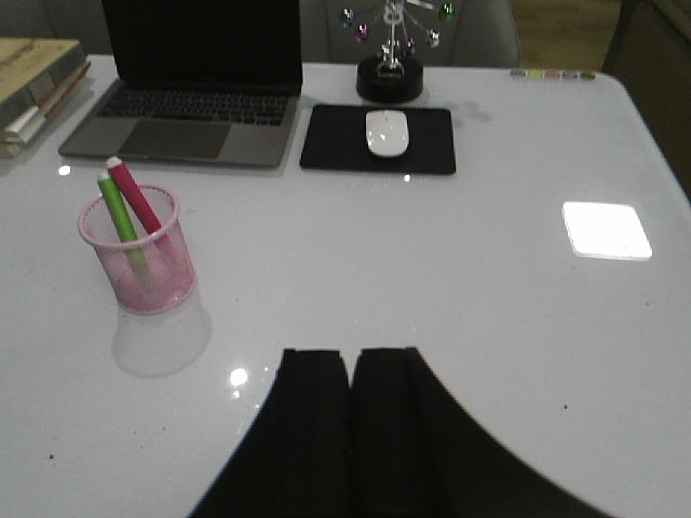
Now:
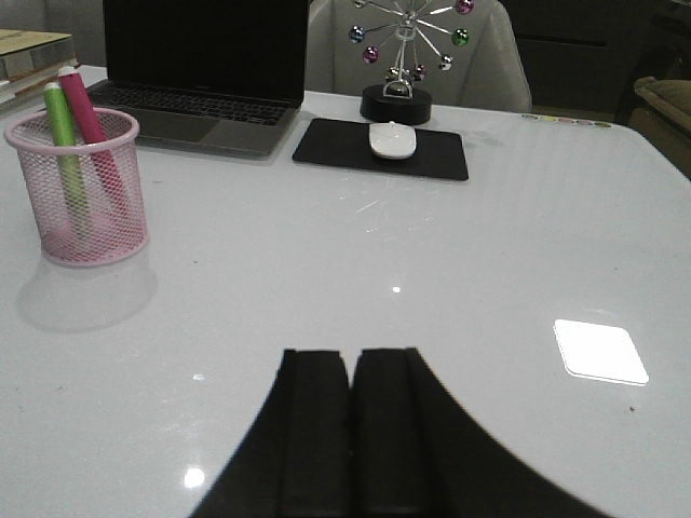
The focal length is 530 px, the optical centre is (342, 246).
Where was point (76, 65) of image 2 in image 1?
[87, 63]
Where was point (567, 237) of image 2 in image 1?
[538, 233]
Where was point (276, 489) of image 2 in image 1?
on the gripper
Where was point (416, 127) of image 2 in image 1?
[409, 108]
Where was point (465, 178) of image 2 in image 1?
[453, 171]
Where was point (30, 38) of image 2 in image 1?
[43, 52]
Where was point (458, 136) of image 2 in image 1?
[448, 114]
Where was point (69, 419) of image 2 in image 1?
[176, 451]
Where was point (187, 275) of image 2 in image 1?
[232, 312]
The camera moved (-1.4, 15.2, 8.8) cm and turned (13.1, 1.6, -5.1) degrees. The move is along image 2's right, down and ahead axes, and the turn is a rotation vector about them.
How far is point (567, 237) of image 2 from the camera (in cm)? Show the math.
Same point in image 1: (538, 233)
Lens distortion: small
With the camera's turn undone = (538, 233) rotated by (-13.1, -1.6, 5.1) degrees = (521, 372)
Parallax in y = 372 - 237 = 135 px
Pixels from centre = 372 - 246 = 126 px
Depth = (focal length × move down - pixels from centre × move ahead) / parallax = (530 × 15.2 - 126 × 8.8) / 135 = (8056 - 1108.8) / 135 = 6947.2 / 135 = 51.5 cm
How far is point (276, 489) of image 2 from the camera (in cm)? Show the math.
Same point in image 1: it moves with the camera, so can't triangulate
Depth by eye ≈ 7.1 cm
